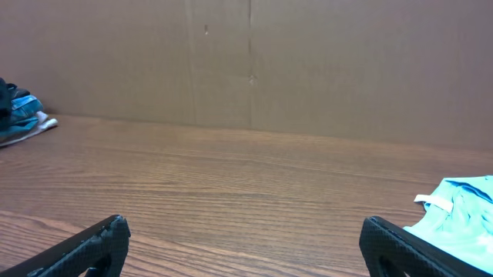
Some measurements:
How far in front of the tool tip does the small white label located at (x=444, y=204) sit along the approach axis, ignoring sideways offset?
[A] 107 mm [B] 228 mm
B
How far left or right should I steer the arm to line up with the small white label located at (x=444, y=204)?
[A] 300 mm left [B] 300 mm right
B
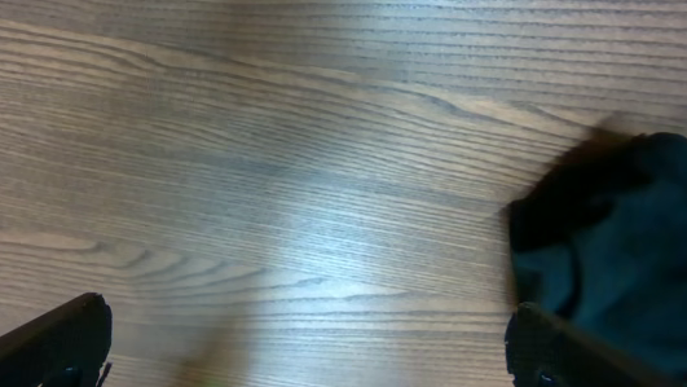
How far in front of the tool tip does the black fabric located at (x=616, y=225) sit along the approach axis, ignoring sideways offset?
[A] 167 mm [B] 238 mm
A
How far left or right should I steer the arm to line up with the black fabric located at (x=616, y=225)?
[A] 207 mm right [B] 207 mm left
A
